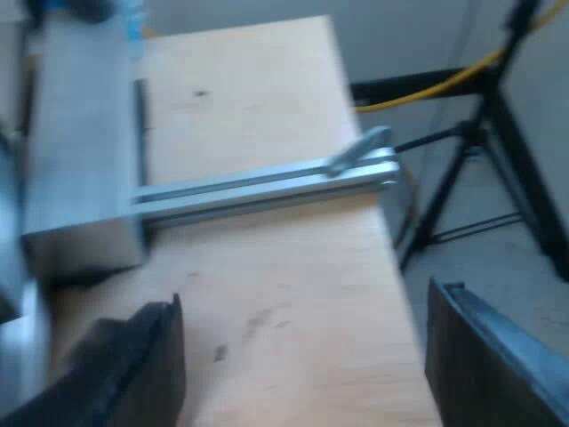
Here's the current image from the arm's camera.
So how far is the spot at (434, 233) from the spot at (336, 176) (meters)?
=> 0.936 m
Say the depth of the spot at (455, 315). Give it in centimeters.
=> 10.3 cm
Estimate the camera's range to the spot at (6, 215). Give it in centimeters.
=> 40.2 cm
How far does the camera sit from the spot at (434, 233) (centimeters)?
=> 139.5 cm
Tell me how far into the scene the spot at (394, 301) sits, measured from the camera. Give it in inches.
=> 18.9 in
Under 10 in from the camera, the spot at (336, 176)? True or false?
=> False
